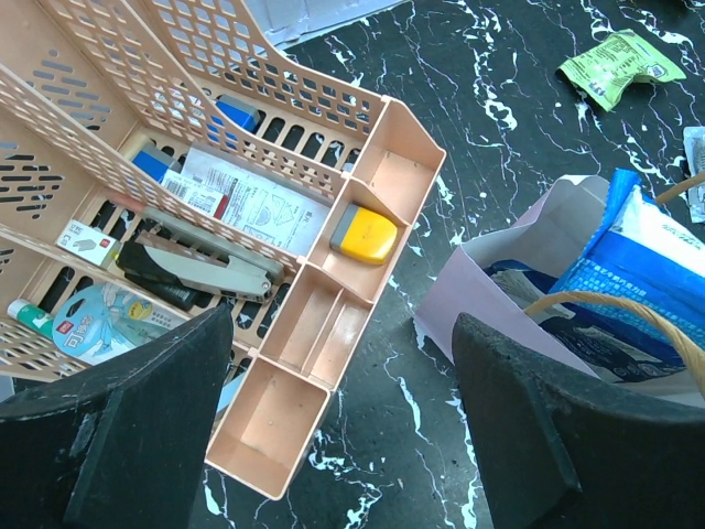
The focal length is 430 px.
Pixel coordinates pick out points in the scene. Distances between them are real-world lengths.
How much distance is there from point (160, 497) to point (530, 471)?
7.9 centimetres

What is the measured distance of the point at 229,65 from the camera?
1.438 ft

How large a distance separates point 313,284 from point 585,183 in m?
0.238

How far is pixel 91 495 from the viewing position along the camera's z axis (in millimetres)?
70

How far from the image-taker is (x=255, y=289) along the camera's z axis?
388 millimetres

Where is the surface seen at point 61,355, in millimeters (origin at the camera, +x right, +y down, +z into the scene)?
(-251, 78, 379)

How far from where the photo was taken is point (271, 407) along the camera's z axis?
0.394 meters

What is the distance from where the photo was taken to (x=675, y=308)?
0.166 metres

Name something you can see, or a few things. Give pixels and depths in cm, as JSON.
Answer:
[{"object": "peach slotted organiser", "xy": [388, 123], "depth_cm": 39.8}]

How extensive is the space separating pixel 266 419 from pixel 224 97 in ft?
1.071

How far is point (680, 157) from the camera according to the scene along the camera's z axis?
440 millimetres

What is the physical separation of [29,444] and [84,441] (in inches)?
0.49

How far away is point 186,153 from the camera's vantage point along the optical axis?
1.516ft

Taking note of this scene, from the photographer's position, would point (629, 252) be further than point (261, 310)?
No

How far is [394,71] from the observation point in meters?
0.483

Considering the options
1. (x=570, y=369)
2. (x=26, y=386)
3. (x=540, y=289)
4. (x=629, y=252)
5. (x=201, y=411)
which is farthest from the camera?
(x=26, y=386)

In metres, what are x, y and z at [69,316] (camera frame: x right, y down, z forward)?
(-0.258, 0.046, 0.402)
